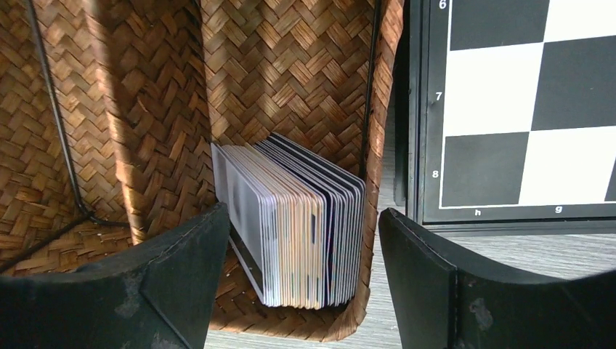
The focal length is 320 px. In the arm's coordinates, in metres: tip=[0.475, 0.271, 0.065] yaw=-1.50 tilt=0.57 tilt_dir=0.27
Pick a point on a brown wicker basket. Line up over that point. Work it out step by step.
Brown wicker basket: at (182, 74)
Where the gripper would land: (303, 211)
Error right in the image ≈ -0.059 m
Error up in the image ≈ 0.061 m
Image right, in the arm's axes = (cos(yaw), sin(yaw)) = (cos(-1.50), sin(-1.50)) = (0.071, -0.997)
Image up, in the arm's axes = (-sin(yaw), cos(yaw)) = (0.997, 0.071)
Move = error right · image right + error up · image up = -0.059 · (0.071, -0.997) + 0.061 · (0.997, 0.071) = (0.057, 0.063) m
New position = tip + move = (0.475, 0.271) + (0.057, 0.063) = (0.532, 0.334) m
Length of the move = √(0.057² + 0.063²) = 0.085 m
Lined up before the move (within 0.02 m)? 0.085 ≥ 0.02, so no
